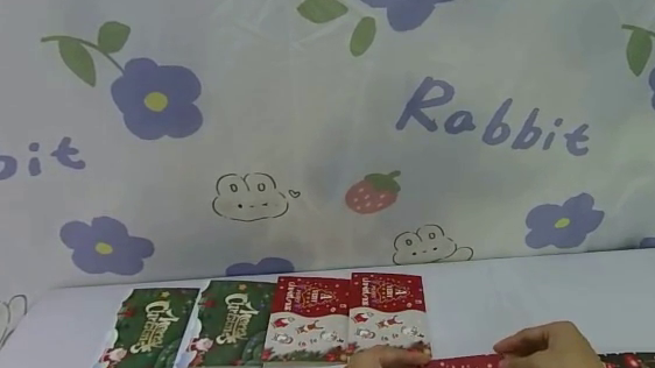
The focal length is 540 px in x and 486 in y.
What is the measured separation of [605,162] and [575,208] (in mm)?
87

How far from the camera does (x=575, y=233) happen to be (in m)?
0.752

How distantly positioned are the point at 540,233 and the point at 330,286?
31.1 centimetres

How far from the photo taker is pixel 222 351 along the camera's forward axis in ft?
2.247

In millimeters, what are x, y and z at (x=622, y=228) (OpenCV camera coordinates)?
(438, 75, 753)

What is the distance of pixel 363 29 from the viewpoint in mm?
558

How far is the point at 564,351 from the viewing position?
0.510 meters

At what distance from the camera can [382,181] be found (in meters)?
0.694

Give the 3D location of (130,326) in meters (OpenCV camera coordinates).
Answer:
(-0.241, 0.198, 0.744)

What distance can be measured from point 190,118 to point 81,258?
0.312 m

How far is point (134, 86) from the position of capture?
24.54 inches

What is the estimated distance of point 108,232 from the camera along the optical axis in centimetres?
78.1

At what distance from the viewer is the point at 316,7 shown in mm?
550

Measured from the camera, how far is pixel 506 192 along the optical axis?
702 mm

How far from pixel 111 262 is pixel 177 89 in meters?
0.332

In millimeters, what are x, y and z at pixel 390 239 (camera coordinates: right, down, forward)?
(91, 87, 766)
